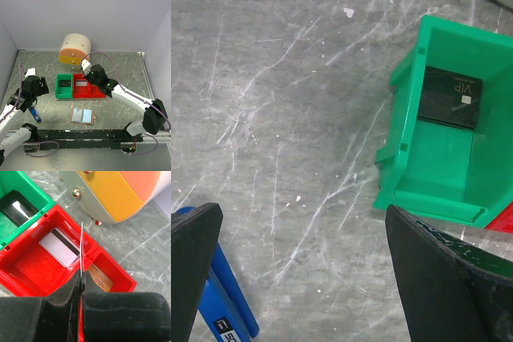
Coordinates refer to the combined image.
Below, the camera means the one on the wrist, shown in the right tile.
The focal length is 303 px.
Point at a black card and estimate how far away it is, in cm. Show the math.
Location: (450, 96)
Edge pixels: (445, 124), (455, 73)
Apparent span = √((455 − 445)² + (124 − 73)²) = 52 px
Real span ≈ 6.0 cm
Distance = focal length × real span / apparent span = 303 × 6.0 / 52 = 35.0 cm
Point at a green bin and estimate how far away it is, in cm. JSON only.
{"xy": [457, 154], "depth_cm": 34.5}
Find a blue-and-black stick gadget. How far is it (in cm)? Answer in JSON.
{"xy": [222, 308], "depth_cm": 27.4}
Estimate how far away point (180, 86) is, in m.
0.327
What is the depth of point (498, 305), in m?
0.065
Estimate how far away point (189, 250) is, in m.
0.118
